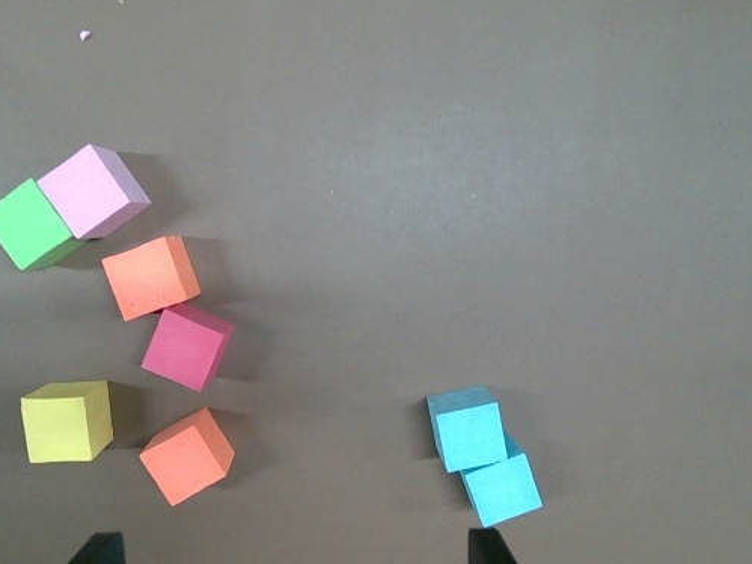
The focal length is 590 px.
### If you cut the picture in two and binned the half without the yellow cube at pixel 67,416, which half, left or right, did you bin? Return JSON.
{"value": "right"}

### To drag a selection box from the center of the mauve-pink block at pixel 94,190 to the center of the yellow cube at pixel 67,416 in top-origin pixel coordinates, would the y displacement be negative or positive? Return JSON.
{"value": "positive"}

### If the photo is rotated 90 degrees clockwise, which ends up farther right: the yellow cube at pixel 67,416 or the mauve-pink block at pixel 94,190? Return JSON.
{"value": "the mauve-pink block"}

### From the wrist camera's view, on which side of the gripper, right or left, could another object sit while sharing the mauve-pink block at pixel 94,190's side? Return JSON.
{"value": "left"}

